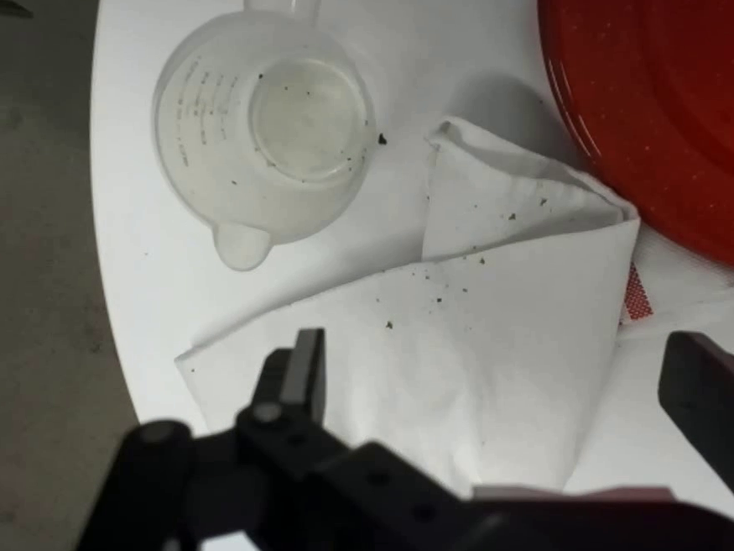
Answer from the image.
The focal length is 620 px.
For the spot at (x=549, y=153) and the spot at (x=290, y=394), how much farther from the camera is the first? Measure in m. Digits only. 0.172
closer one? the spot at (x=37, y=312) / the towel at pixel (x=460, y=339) towel at pixel (x=460, y=339)
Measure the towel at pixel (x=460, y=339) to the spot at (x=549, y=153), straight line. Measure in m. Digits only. 0.106
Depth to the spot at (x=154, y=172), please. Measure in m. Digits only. 0.331
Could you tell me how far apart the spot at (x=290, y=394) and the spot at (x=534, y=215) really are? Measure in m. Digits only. 0.197
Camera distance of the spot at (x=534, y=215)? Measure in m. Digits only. 0.288
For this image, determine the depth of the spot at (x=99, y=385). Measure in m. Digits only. 1.312
